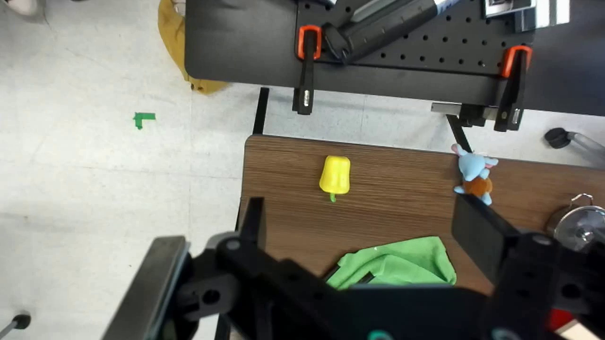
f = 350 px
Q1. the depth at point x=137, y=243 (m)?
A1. about 1.277 m

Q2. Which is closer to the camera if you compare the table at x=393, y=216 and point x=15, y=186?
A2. the table at x=393, y=216

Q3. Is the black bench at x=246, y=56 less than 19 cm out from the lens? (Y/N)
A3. N

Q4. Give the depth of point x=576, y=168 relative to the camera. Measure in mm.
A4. about 608 mm

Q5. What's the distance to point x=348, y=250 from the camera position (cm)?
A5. about 61.3 cm

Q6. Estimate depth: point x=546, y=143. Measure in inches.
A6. about 51.3 in

